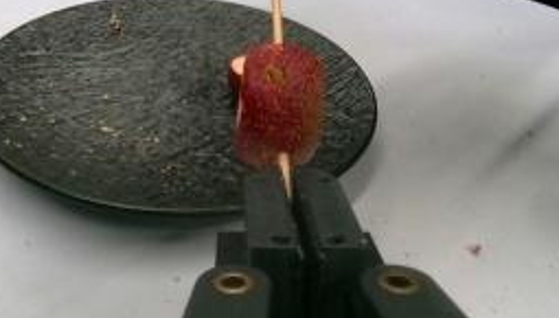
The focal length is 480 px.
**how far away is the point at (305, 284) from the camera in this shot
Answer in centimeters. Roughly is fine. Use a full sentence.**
Looking through the camera, the point at (305, 284) is about 8 centimeters away.

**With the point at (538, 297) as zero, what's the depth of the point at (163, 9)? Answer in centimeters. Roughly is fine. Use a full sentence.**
The depth offset of the point at (163, 9) relative to the point at (538, 297) is 12 centimeters.

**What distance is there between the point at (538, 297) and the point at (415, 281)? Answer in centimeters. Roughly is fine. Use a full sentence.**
The distance of the point at (538, 297) from the point at (415, 281) is about 16 centimeters.

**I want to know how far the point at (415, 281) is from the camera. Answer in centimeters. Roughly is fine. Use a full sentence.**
The point at (415, 281) appears at a camera distance of 7 centimeters.

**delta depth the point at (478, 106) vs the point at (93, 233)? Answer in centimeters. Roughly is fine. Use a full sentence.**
The difference in camera distance, the point at (478, 106) minus the point at (93, 233), is 13 centimeters.

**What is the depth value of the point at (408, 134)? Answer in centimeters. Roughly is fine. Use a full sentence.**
The picture puts the point at (408, 134) at a depth of 28 centimeters.

